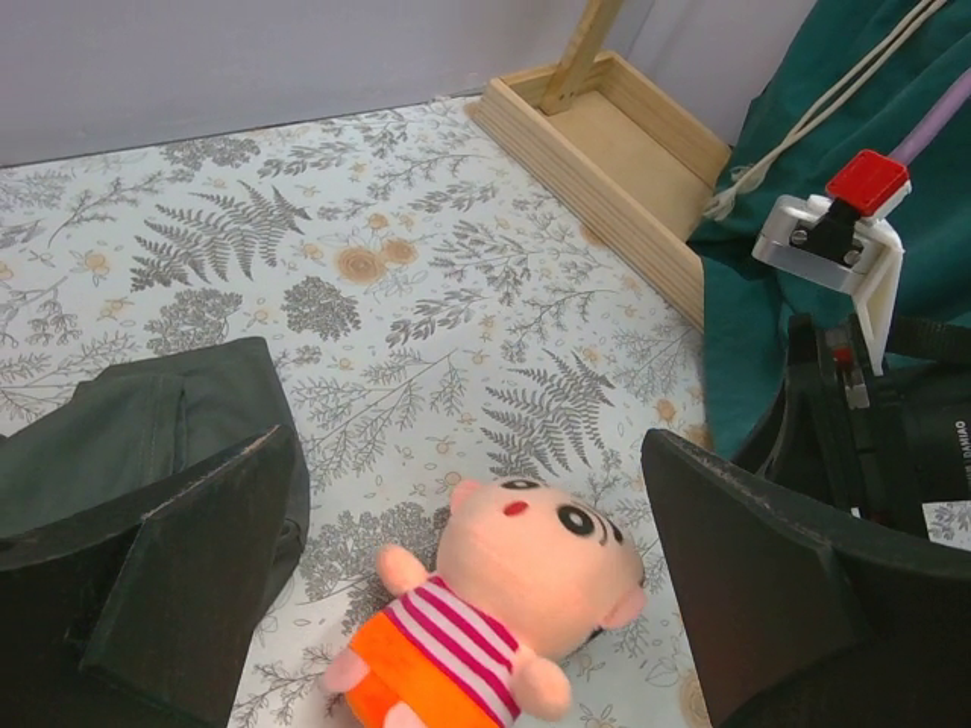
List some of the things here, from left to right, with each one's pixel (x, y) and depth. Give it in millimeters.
- dark green cloth: [140, 423], 356 mm
- plush doll: [527, 572], 302 mm
- wooden tray: [636, 167], 711 mm
- white rope: [745, 179], 565 mm
- teal fabric: [750, 305], 542 mm

